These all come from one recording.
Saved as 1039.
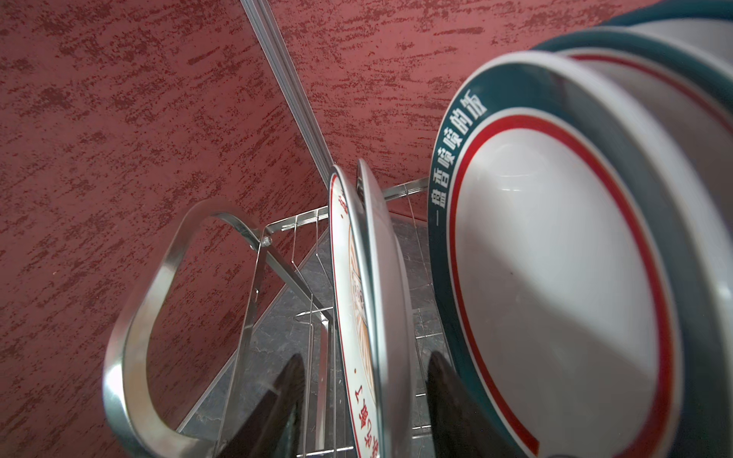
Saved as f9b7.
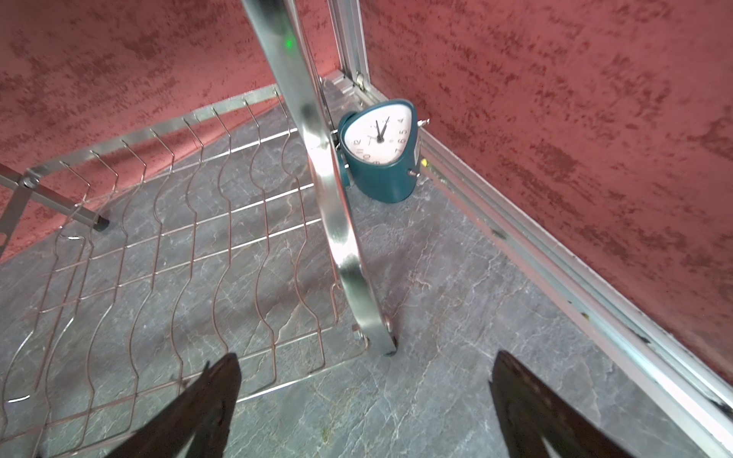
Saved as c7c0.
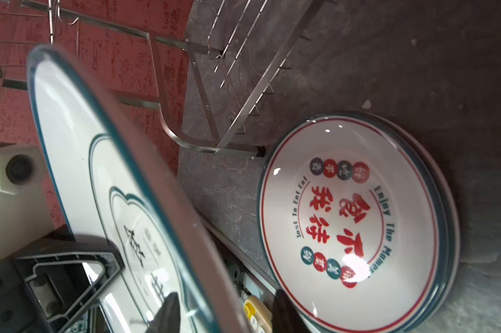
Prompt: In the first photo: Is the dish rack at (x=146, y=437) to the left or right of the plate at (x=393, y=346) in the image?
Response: Left.

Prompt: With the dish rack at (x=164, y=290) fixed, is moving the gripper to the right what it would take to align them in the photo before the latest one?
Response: No.

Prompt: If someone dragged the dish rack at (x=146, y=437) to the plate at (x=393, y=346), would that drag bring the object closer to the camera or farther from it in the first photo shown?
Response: Closer.

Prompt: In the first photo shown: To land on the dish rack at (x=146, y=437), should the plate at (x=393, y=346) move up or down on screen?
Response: Down.

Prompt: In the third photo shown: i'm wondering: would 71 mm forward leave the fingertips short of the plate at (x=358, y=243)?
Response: Yes.

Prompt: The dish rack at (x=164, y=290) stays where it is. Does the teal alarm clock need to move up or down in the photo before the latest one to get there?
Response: Down.

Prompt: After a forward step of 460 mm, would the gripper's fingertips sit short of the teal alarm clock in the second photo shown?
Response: No.

